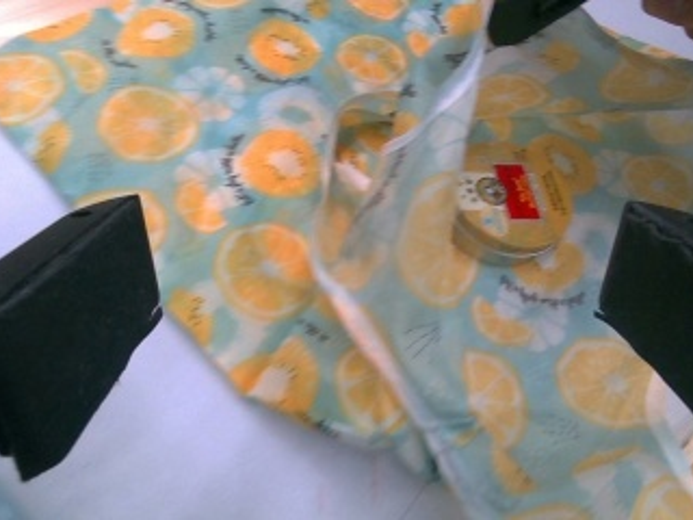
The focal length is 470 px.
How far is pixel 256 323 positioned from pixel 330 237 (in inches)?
2.45

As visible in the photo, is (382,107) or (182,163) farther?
(382,107)

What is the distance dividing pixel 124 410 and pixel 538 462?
0.596 feet

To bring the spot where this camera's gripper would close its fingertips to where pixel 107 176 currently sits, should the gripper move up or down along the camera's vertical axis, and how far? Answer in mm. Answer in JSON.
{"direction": "up", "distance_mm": 38}

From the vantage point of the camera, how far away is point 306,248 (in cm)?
24.2

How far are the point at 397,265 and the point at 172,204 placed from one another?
0.13m

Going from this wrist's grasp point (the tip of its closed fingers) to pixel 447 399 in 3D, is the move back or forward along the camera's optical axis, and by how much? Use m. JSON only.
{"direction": "forward", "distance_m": 0.056}

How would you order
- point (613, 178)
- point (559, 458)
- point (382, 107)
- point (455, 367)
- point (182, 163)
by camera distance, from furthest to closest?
point (613, 178)
point (382, 107)
point (182, 163)
point (559, 458)
point (455, 367)

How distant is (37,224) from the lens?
0.752 ft

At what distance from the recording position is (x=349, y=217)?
0.25 metres

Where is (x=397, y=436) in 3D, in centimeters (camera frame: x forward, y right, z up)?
(17.0, 1.8, -6.4)

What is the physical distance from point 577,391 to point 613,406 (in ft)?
0.06

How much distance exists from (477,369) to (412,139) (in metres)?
0.12

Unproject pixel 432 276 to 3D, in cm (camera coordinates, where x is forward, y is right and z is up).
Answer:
(17.3, 3.1, -0.6)

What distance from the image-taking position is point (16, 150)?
24.5 centimetres

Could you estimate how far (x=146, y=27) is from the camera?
28.9 cm

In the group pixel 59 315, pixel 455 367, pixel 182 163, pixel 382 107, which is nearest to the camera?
pixel 59 315

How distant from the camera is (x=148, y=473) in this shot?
18.6 cm

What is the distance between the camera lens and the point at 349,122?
0.28 meters

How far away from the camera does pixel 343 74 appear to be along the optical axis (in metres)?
0.31

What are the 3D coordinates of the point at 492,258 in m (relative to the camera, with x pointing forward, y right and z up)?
(0.252, 0.078, 0.001)

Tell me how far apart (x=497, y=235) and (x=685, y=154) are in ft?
0.58

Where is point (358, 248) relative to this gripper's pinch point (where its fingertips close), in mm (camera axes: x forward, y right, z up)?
(86, 0, 0)

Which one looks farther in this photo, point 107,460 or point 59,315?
point 107,460

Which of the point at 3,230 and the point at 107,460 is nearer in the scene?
the point at 107,460

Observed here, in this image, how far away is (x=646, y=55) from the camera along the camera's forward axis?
0.770 feet

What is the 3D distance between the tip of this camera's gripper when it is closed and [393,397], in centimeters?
8.4
